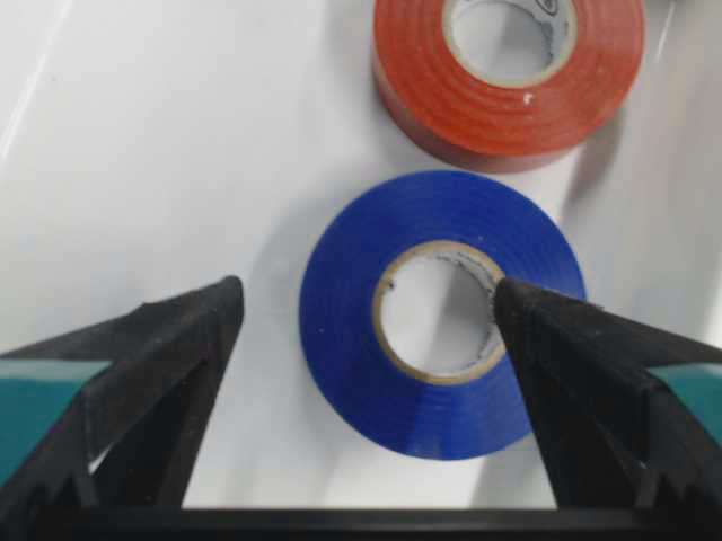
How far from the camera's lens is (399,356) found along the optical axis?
0.197m

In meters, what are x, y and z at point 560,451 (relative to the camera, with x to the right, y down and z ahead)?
(0.038, 0.033, 0.129)

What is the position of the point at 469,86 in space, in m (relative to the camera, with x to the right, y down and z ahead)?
(0.032, -0.048, 0.191)

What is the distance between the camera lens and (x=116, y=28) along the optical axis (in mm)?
212

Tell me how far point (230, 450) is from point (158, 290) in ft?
0.161

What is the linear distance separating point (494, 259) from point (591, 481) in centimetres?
7.2

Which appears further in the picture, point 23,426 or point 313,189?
point 313,189

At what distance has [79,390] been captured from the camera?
0.094 metres

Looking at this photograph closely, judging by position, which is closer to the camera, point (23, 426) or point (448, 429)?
point (23, 426)

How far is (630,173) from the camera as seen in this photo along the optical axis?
209 millimetres

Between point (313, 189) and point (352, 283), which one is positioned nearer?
point (352, 283)

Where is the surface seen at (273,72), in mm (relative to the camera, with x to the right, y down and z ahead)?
(-22, -57, 211)

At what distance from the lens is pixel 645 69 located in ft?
0.700

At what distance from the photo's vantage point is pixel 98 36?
0.212 meters

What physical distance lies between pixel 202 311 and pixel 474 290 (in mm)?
87

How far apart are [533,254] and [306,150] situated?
7.1 cm

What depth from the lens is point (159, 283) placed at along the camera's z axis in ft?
0.666

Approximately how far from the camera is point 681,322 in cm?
17.5

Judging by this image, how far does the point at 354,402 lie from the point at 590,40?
11.6 centimetres

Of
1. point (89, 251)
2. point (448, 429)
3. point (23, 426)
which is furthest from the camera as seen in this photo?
point (89, 251)

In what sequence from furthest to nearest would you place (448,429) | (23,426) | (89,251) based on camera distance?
1. (89,251)
2. (448,429)
3. (23,426)

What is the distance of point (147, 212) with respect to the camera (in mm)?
205
